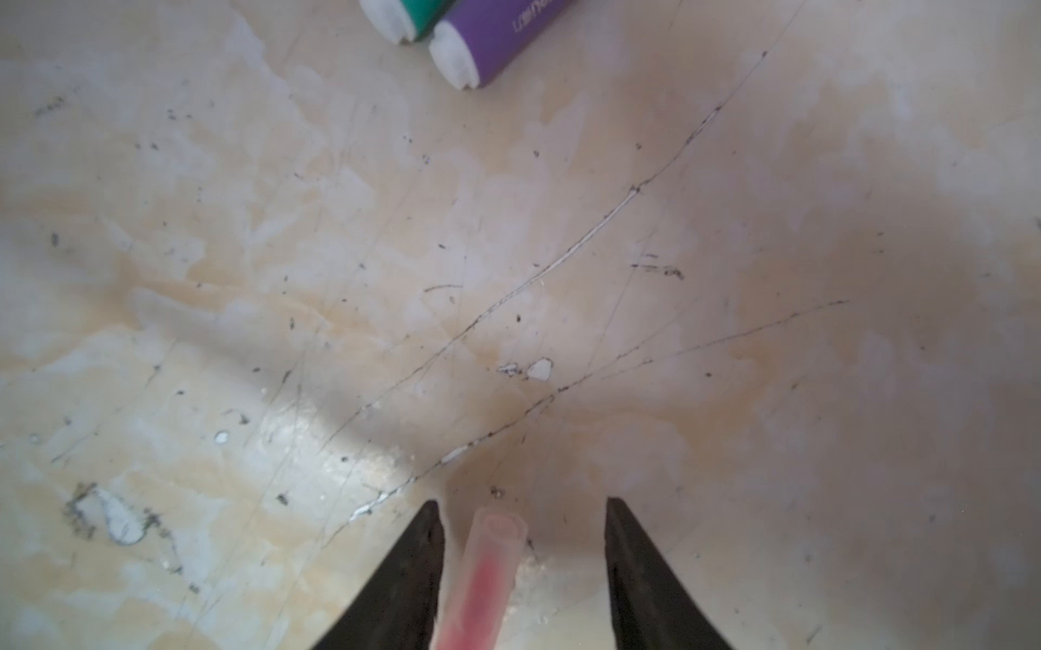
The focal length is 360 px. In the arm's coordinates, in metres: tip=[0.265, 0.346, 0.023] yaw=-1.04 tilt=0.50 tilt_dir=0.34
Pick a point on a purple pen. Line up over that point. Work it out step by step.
Purple pen: pixel (486, 30)
Where the gripper would land: (522, 506)
Error right in the picture: about -0.012 m
Error up in the picture: about 0.118 m
Picture right, in the arm's axes = (cos(yaw), sin(yaw)) = (cos(-1.04), sin(-1.04)) = (0.506, -0.862)
Picture up, in the arm's axes = (-sin(yaw), cos(yaw)) = (0.862, 0.506)
Move = error right * picture right + error up * picture up = -0.012 * (0.506, -0.862) + 0.118 * (0.862, 0.506) = (0.096, 0.070) m
New position = tip + move = (0.265, 0.346) + (0.096, 0.070) = (0.361, 0.416) m
Length of the move = sqrt(0.096^2 + 0.070^2) = 0.119 m
Lined up before moving (within 0.02 m)? 0.119 >= 0.02, so no
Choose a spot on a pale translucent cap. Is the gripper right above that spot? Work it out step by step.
Pale translucent cap: pixel (453, 59)
Where the gripper would land: (522, 506)
Error right in the picture: about -0.019 m
Error up in the picture: about 0.112 m
Picture right, in the arm's axes = (cos(yaw), sin(yaw)) = (cos(-1.04), sin(-1.04)) = (0.506, -0.862)
Picture up, in the arm's axes = (-sin(yaw), cos(yaw)) = (0.862, 0.506)
Move = error right * picture right + error up * picture up = -0.019 * (0.506, -0.862) + 0.112 * (0.862, 0.506) = (0.087, 0.073) m
New position = tip + move = (0.265, 0.346) + (0.087, 0.073) = (0.352, 0.419) m
Length of the move = sqrt(0.087^2 + 0.073^2) = 0.114 m
Lined up (within 0.02 m)? 0.114 >= 0.02, so no
